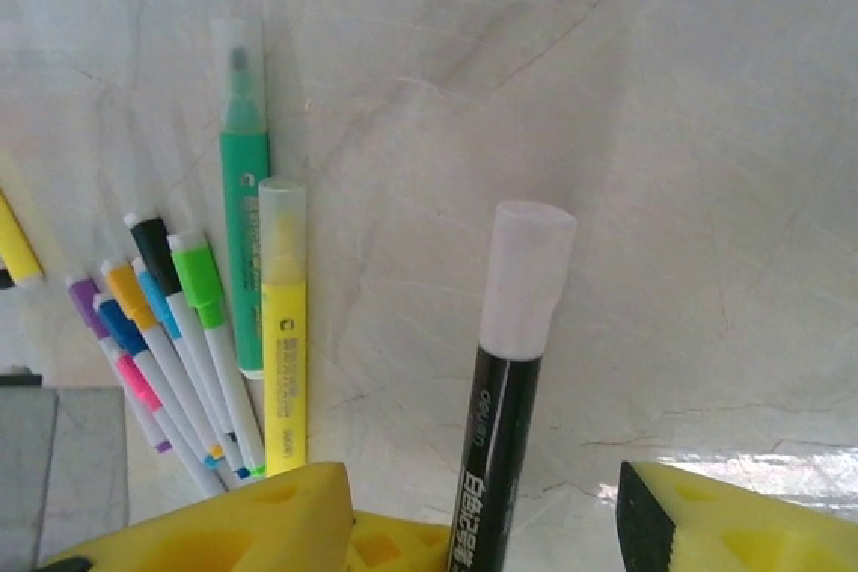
Facing the same way as the lens, would the yellow highlighter at pixel <284, 311> be off to your left or right?
left

Suppose a check flags an error unless the green highlighter at pixel <242, 219> sits left of the gripper from the camera's view. Would the check pass?
yes

Should someone behind the camera, looking the same way, grab the yellow highlighter at pixel <284, 311> with their right or left hand to avoid reaching across their body?
left

